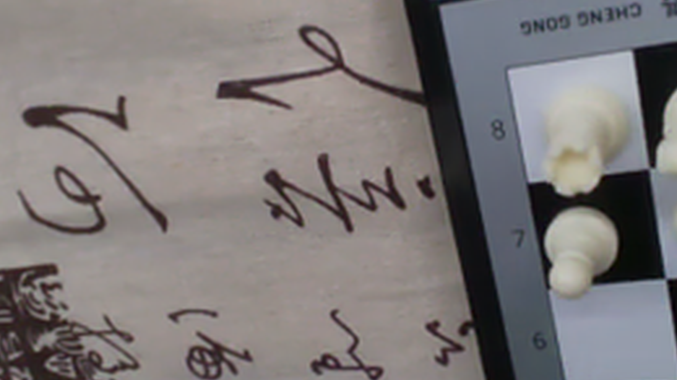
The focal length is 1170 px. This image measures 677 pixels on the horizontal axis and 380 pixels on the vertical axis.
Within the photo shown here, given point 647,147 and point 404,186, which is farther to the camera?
point 404,186

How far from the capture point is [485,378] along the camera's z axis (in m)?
0.25

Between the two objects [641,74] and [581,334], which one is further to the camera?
[581,334]

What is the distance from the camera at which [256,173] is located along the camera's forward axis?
249 millimetres

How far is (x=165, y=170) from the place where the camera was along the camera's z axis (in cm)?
25.5

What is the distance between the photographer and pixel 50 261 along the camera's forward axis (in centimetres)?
27.4

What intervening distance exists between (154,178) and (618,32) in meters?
0.11

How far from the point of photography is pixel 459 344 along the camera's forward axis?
0.25 meters

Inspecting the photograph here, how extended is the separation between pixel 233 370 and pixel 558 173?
110 millimetres

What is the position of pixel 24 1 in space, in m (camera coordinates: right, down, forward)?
(-0.065, -0.039, 0.248)

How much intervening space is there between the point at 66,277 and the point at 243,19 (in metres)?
0.08

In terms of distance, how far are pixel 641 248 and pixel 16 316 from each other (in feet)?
0.49

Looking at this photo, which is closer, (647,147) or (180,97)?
(647,147)

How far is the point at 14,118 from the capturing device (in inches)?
10.27

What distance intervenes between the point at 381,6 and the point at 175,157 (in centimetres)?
5.8

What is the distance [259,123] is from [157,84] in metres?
0.02

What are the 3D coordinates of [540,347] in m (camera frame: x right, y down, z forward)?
(0.040, 0.031, 0.231)

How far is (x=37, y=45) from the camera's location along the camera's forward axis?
0.25m

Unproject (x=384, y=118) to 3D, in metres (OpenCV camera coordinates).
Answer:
(0.009, -0.014, 0.234)

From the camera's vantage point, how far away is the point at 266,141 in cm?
24.5

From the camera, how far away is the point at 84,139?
25.8 cm
